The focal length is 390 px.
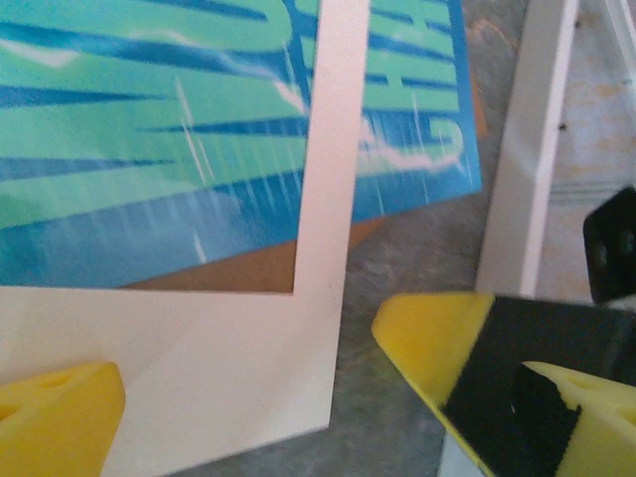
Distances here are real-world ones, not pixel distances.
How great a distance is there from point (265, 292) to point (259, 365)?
0.077 feet

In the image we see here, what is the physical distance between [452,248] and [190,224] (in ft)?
0.48

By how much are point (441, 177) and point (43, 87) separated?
0.17 m

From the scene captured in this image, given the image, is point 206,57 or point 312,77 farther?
point 312,77

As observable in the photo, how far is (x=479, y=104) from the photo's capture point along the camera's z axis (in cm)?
22.6

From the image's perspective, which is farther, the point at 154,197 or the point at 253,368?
the point at 253,368

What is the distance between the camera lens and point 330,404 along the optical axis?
14.9cm

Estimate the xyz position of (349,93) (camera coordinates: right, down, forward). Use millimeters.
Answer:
(14, -57, 153)

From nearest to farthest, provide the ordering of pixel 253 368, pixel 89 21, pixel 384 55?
1. pixel 89 21
2. pixel 253 368
3. pixel 384 55

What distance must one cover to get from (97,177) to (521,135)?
240mm

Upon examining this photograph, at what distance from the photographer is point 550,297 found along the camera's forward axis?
0.30m

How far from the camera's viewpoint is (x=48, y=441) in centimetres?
7.1

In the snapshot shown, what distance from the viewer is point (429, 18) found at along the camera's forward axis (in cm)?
18.9

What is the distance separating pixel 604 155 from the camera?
400mm

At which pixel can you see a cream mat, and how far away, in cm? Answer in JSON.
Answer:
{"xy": [199, 368], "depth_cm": 11.3}

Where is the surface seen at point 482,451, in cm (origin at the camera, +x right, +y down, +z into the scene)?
(4.2, 5.2, 9.6)

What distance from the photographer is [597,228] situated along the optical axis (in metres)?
0.17

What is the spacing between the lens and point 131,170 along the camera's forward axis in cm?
10.1
